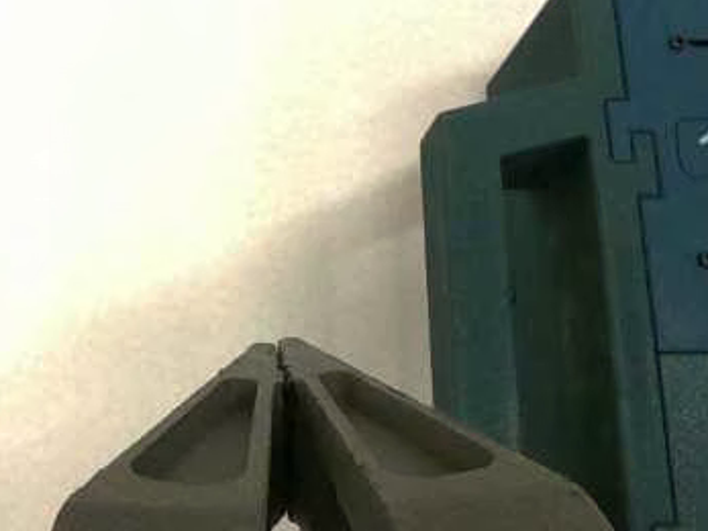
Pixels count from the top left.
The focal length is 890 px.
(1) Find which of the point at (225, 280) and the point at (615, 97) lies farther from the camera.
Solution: the point at (225, 280)
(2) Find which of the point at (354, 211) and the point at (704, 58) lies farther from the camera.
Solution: the point at (354, 211)
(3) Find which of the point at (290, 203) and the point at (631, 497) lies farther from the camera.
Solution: the point at (290, 203)
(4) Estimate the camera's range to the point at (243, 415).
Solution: 4.3 inches
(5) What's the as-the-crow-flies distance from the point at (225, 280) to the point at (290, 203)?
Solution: 1.3 inches
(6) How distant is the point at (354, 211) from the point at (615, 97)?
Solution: 3.9 inches
